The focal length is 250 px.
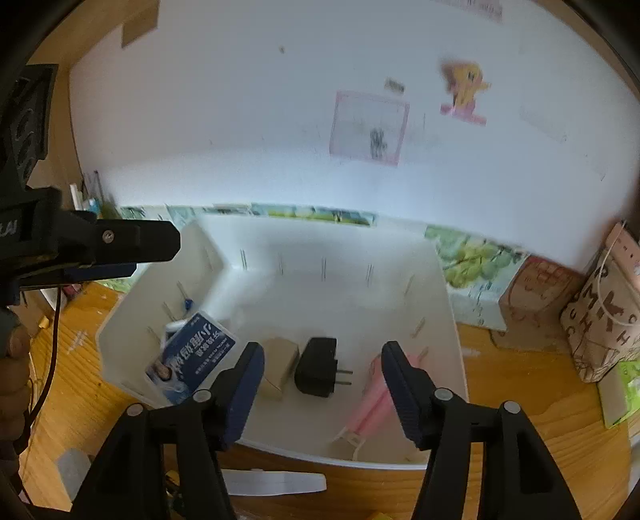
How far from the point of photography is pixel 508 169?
19.3 centimetres

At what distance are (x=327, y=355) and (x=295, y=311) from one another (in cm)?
8.8

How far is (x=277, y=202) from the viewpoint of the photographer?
0.28 m

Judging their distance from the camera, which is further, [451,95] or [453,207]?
[453,207]

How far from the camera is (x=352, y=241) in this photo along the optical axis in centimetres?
29.4

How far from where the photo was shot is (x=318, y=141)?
0.747 feet

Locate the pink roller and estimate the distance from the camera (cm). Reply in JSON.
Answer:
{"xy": [374, 393], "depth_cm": 20.3}

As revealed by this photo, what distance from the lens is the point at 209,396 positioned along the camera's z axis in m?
0.07

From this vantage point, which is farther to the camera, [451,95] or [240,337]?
[240,337]

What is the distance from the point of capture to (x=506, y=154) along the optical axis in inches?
7.19

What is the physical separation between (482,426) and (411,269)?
253 millimetres

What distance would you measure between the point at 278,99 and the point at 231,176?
0.363 ft

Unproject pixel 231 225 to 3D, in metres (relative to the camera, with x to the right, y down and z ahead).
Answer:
(-0.122, -0.076, 0.305)

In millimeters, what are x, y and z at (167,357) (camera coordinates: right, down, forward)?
(-135, 65, 175)

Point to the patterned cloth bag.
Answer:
[603,320]

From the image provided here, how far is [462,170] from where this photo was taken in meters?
0.21

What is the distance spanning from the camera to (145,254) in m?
0.09

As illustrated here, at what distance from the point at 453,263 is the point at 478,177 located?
0.12m

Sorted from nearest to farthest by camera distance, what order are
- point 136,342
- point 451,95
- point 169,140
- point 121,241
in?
1. point 121,241
2. point 451,95
3. point 136,342
4. point 169,140
